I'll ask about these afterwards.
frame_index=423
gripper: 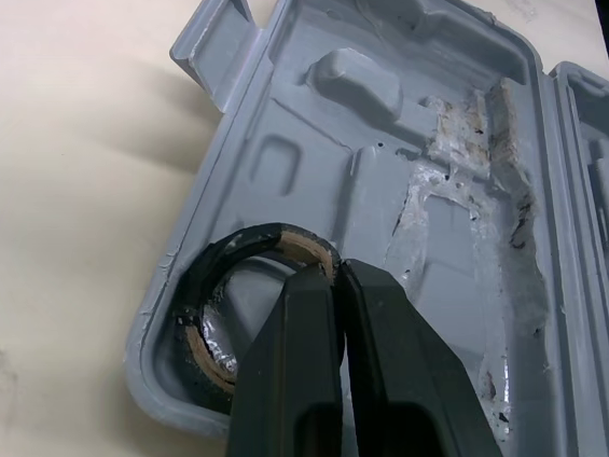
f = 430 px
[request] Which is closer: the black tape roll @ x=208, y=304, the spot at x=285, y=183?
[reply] black tape roll @ x=208, y=304
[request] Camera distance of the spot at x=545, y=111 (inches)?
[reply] 7.3
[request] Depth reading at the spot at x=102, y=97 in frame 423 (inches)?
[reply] 5.8
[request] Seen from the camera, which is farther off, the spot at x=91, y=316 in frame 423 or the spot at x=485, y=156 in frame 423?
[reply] spot at x=485, y=156 in frame 423
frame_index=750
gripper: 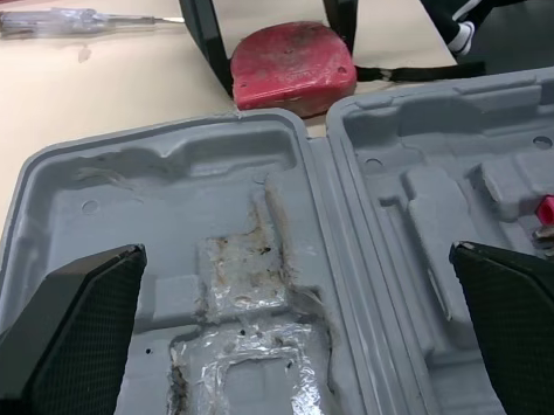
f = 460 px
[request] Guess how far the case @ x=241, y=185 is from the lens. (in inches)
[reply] 7.6
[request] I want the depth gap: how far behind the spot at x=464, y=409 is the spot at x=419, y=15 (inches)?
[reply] 5.5
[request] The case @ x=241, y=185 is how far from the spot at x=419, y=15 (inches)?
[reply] 6.3
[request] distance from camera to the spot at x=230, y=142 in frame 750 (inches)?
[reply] 7.7
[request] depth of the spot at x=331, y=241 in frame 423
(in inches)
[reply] 5.2
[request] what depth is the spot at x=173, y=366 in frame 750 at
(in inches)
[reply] 5.8
